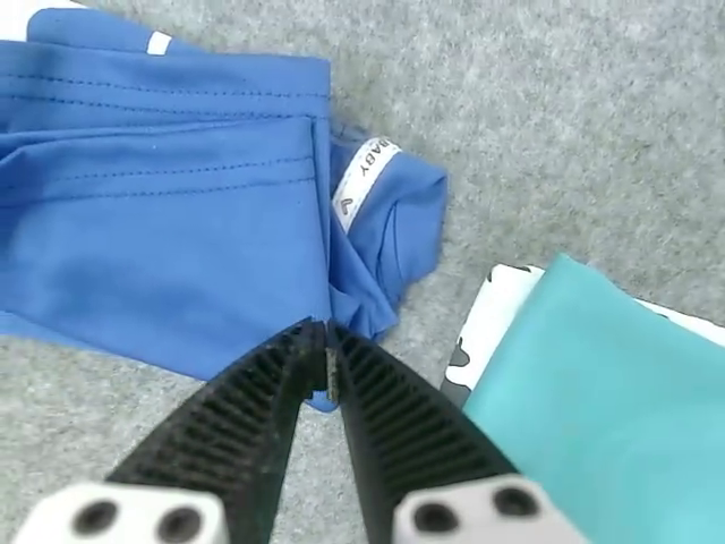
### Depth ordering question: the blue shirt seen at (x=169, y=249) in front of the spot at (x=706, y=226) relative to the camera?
yes

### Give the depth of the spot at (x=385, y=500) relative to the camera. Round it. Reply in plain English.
From the viewpoint of this photo, the spot at (x=385, y=500) is 8 centimetres away.

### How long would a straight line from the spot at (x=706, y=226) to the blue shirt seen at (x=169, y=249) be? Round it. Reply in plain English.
Between the spot at (x=706, y=226) and the blue shirt seen at (x=169, y=249), the distance is 19 centimetres.

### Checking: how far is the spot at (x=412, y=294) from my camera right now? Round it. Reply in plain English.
In this image, the depth of the spot at (x=412, y=294) is roughly 19 centimetres.

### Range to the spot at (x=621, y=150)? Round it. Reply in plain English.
The distance from the camera to the spot at (x=621, y=150) is 18 centimetres.

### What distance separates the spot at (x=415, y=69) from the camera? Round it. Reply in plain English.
The spot at (x=415, y=69) lies at roughly 17 centimetres from the camera.

